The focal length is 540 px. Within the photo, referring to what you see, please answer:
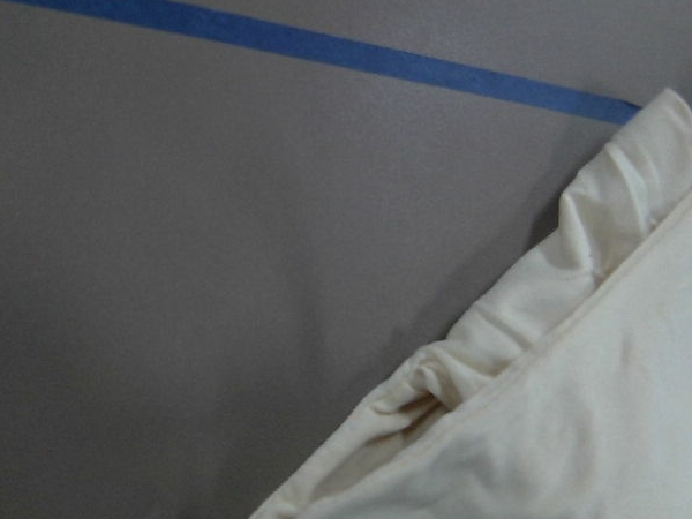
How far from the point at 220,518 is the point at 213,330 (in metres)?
0.048

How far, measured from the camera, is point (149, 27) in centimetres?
15.2

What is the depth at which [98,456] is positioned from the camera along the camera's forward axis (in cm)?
13.1

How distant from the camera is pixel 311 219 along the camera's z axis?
0.517 ft

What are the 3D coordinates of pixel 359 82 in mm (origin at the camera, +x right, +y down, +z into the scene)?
(4, -56, 169)

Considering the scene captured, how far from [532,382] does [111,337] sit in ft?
0.364

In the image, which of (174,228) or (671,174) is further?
(671,174)

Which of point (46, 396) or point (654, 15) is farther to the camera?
point (654, 15)

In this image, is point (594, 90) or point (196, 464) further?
point (594, 90)

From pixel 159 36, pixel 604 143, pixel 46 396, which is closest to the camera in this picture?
pixel 46 396

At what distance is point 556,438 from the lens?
0.145 m

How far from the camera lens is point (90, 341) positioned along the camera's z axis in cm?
13.5

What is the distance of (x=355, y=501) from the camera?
12.8 cm

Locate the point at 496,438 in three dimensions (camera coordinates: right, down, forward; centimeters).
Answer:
(3.9, 4.6, 13.7)

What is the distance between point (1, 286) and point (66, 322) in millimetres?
17

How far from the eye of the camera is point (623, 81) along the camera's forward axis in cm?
20.4

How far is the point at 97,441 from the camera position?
132 mm

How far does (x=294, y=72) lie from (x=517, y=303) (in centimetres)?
9.6

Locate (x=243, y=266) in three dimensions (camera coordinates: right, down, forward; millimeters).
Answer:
(-28, 2, 150)

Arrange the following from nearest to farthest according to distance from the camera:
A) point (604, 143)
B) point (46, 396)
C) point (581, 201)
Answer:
point (46, 396)
point (581, 201)
point (604, 143)

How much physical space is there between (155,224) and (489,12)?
13.5 centimetres

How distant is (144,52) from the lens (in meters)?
0.150

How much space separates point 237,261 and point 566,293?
0.319 ft
